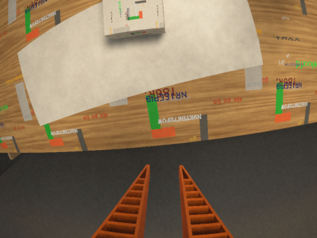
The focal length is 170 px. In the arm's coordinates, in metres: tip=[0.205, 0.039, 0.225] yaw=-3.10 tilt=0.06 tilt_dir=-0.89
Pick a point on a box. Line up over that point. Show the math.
Box: pixel (133, 4)
Going straight down, the gripper lands at: (169, 98)
Offset right in the image ≈ -0.067 m
Offset up in the image ≈ 0.191 m
Image right, in the arm's axes = (cos(yaw), sin(yaw)) = (cos(-3.10), sin(-3.10)) = (-0.999, -0.042)
Image up, in the arm's axes = (-sin(yaw), cos(yaw)) = (0.042, -0.999)
Move = offset right · image right + offset up · image up = -0.067 · (-0.999, -0.042) + 0.191 · (0.042, -0.999) = (0.075, -0.188) m
Goal = tip + move = (0.205, 0.039) + (0.075, -0.188) = (0.280, -0.149) m
Distance to move = √(0.075² + (-0.188)²) = 0.202 m
Lined up to begin with (within 0.02 m)? 0.202 ≥ 0.02, so no
